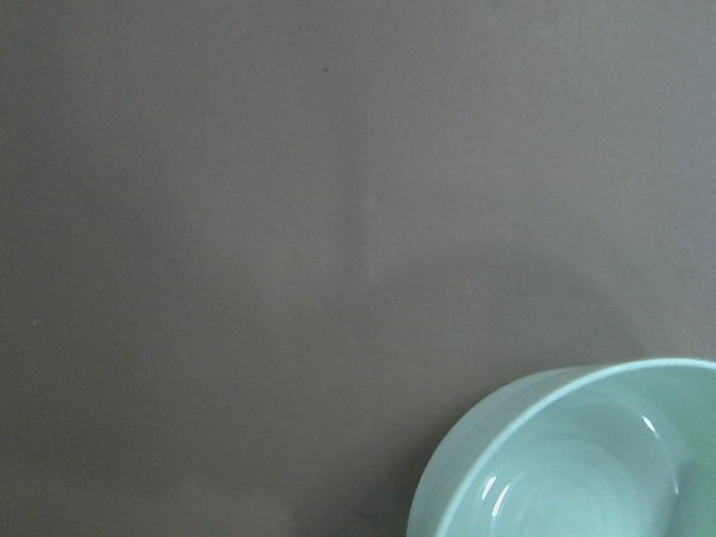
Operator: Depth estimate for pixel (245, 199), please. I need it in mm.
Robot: 164 mm.
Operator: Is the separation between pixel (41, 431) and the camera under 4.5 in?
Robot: No.
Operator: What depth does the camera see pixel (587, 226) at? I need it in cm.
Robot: 17.8 cm.
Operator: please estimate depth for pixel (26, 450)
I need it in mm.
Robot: 159 mm.
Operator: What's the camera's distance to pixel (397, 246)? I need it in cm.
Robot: 17.0 cm.
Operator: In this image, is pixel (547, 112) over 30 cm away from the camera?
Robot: No.
